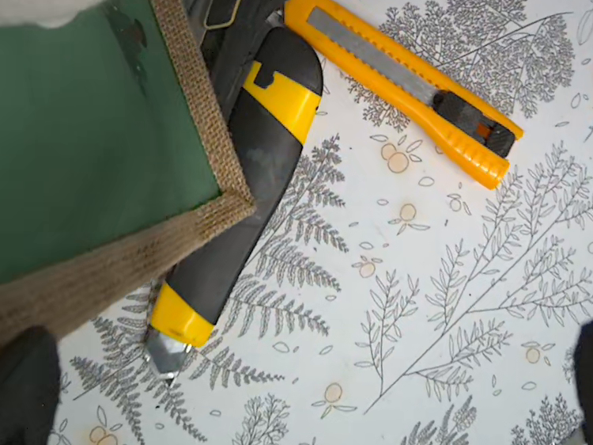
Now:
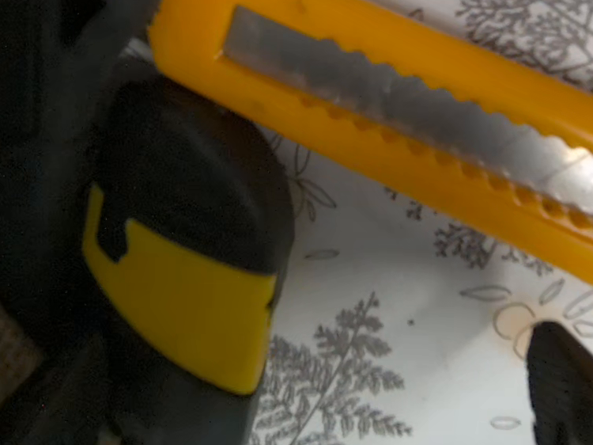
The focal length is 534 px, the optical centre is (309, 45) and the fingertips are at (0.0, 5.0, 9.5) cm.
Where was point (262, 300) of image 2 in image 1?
[315, 105]
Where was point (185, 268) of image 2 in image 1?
[285, 84]
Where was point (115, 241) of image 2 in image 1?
[265, 80]
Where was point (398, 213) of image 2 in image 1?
[351, 99]
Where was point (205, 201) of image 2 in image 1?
[299, 66]
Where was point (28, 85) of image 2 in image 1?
[253, 10]
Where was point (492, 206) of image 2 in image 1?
[384, 87]
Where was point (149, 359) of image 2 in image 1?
[262, 121]
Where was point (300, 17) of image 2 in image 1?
[335, 13]
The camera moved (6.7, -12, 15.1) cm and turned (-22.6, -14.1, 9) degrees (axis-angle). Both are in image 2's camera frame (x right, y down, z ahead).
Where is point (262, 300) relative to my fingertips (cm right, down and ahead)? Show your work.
Match in image 1: (315, 105)
Lens distortion: small
With the camera's turn undone = (315, 105) rotated by (22.6, 14.1, -9) degrees = (446, -125)
Parallax in y = -125 - 300 = -425 px
Pixels from centre = -125 - 45 = -170 px
Depth = (focal length * move down - pixels from centre * move ahead) / parallax = (534 * (-12) - (-170) * 15.1) / (-425) = (-6408 - (-2567)) / (-425) = -3841 / (-425) = 9.0 cm
Right of the camera ~ -0.8 cm
Down from the camera ~ 4.0 cm
Offset = (right, down, depth) - fingertips = (-0.8, 4.0, 9.0) - (0.0, 5.0, 9.5) = (-0.8, -1.0, -0.5) cm
Between the fingers? maybe
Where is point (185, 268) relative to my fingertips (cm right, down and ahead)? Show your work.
Match in image 1: (285, 84)
Lens distortion: small
With the camera's turn undone = (285, 84) rotated by (22.6, 14.1, -9) degrees = (411, -142)
Parallax in y = -142 - 268 = -410 px
Pixels from centre = -142 - 45 = -187 px
Depth = (focal length * move down - pixels from centre * move ahead) / parallax = (534 * (-12) - (-187) * 15.1) / (-410) = (-6408 - (-2823.7)) / (-410) = -3584.3 / (-410) = 8.7 cm
Right of the camera ~ -2.0 cm
Down from the camera ~ 3.4 cm
Offset = (right, down, depth) - fingertips = (-2.0, 3.4, 8.7) - (0.0, 5.0, 9.5) = (-2.0, -1.6, -0.8) cm
Between the fingers? maybe
